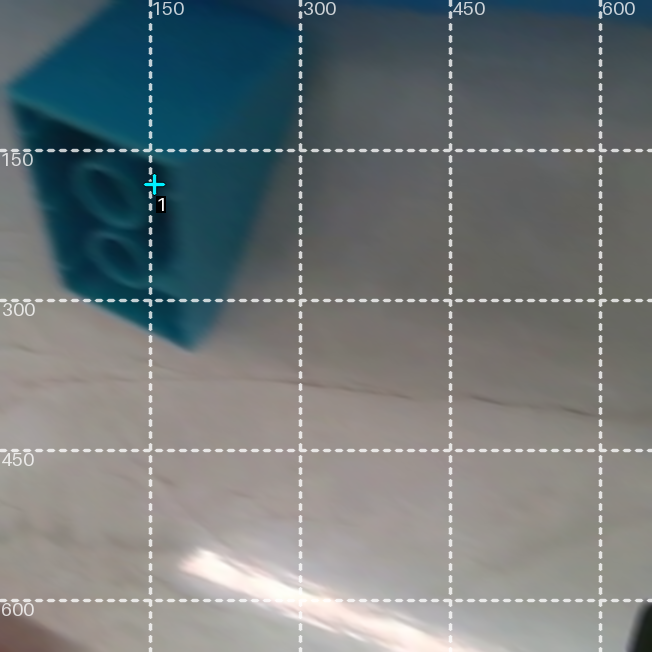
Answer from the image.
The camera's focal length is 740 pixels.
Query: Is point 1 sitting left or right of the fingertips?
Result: Left.
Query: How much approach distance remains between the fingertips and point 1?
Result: 52 millimetres.
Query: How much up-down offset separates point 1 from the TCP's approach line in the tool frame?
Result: 48 millimetres up.
